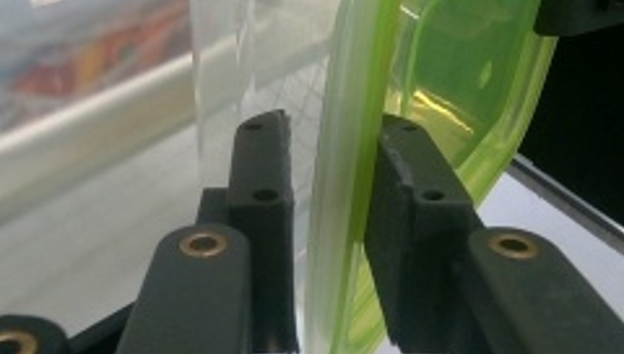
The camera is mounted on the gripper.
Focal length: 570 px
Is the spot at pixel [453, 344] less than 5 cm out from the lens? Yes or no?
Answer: no
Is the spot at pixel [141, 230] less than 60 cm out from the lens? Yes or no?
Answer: yes
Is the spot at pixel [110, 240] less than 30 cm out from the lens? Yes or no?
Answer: no
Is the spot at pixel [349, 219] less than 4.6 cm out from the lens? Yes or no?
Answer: no
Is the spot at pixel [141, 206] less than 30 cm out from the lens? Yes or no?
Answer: no
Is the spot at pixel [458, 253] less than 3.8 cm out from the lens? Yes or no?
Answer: no
